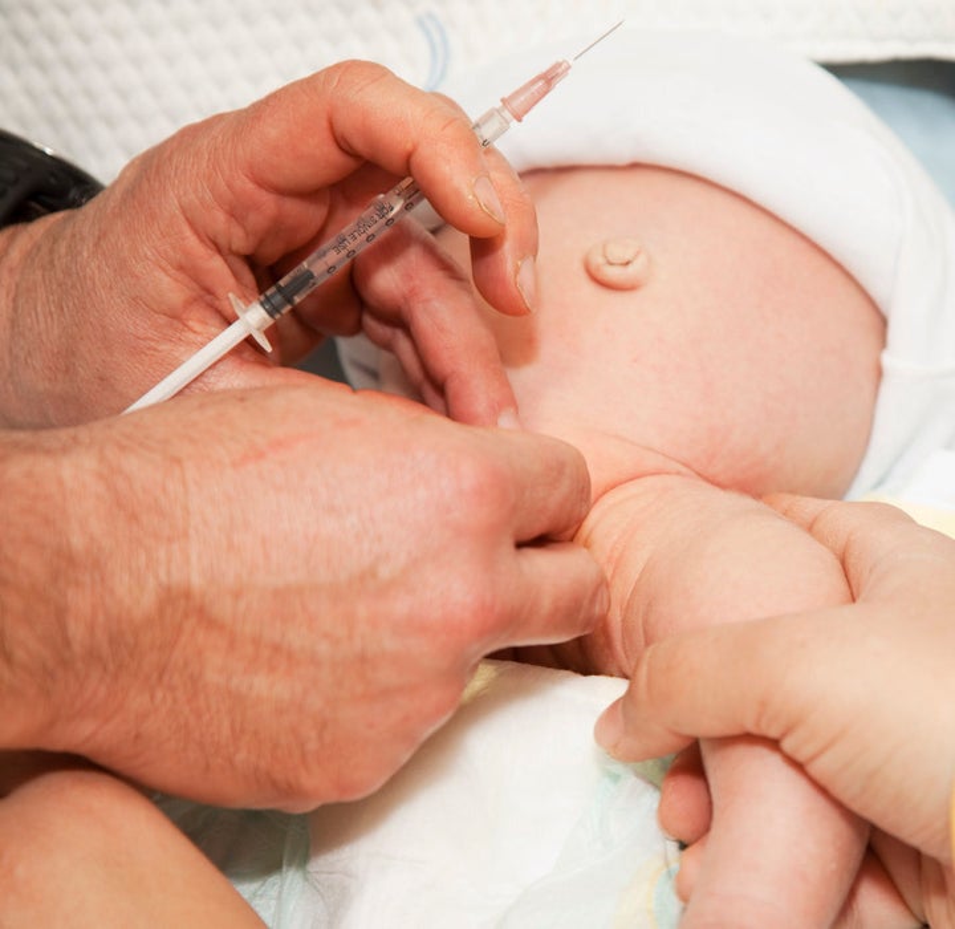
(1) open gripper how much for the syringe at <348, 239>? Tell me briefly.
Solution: 0.6 centimetres wide.
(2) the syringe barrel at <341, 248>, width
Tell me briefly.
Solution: Around 0.7 centimetres across.
